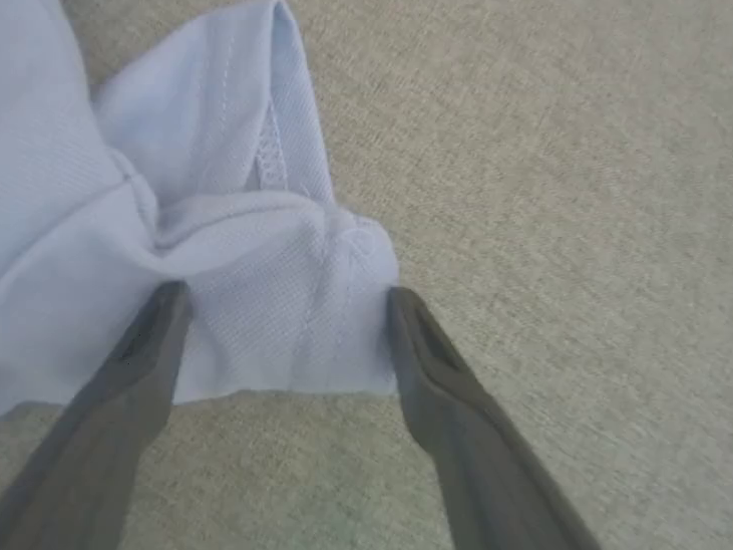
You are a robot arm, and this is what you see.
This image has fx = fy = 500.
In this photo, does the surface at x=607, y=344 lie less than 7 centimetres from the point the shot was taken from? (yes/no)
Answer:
no
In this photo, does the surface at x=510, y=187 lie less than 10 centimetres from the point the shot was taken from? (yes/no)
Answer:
no
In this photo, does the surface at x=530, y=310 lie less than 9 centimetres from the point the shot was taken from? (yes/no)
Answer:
no
